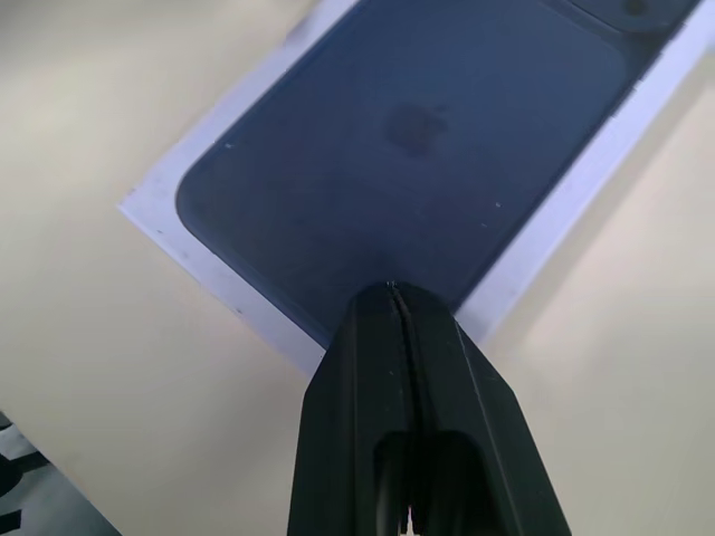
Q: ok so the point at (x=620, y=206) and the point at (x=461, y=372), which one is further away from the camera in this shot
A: the point at (x=620, y=206)
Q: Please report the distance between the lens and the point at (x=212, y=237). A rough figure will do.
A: 11 cm
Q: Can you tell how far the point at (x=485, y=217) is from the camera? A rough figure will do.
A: 11 cm
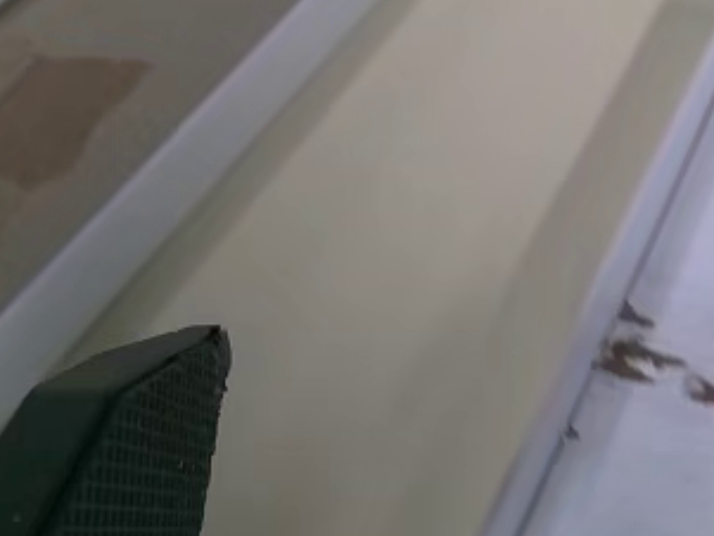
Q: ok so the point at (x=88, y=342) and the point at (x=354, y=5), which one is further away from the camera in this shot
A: the point at (x=354, y=5)
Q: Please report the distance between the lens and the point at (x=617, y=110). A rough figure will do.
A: 20 cm
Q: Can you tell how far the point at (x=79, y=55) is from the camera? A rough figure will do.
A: 24 cm
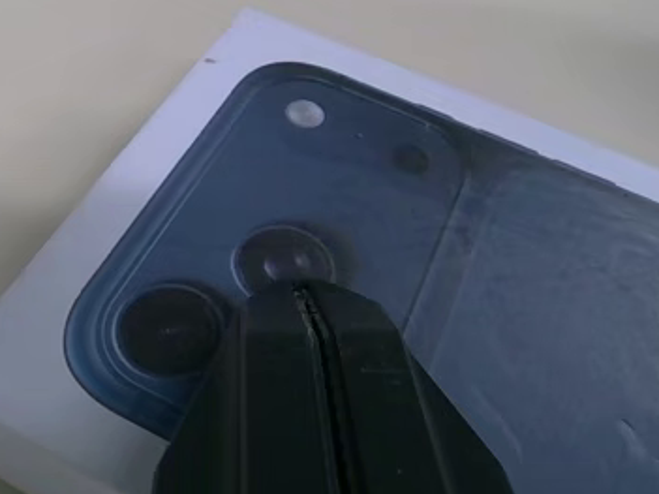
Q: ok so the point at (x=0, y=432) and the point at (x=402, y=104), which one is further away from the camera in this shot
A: the point at (x=402, y=104)
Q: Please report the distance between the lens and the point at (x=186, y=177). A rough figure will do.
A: 11 cm
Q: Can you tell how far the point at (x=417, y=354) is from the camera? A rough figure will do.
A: 10 cm
